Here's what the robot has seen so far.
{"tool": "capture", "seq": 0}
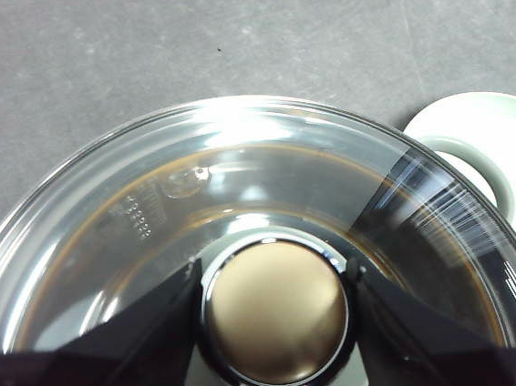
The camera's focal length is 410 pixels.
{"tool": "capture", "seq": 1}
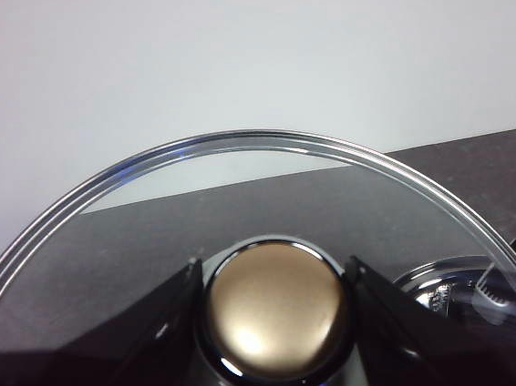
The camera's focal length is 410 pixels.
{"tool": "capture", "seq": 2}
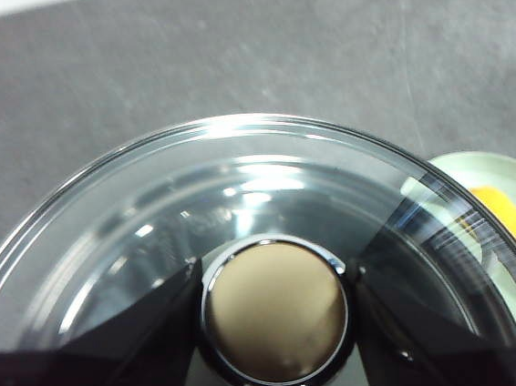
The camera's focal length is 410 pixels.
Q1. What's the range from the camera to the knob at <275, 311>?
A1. 10.5 cm.

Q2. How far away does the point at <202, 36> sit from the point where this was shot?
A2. 54.2 cm.

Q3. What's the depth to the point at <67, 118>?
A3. 45.4 cm.

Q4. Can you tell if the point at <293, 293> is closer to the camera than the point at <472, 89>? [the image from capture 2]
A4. Yes.

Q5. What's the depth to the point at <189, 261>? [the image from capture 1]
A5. 71.0 cm.

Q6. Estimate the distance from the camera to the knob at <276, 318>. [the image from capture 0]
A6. 11.0 cm.

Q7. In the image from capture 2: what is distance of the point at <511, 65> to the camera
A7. 54.1 cm.

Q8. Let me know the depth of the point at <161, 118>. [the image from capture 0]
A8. 21.3 cm.

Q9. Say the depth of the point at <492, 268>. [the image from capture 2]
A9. 16.5 cm.

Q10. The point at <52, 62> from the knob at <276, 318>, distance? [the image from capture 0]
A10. 39.5 cm.

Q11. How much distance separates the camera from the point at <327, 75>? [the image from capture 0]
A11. 41.4 cm.

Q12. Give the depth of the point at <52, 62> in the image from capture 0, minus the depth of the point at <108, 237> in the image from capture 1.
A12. -40.5 cm.

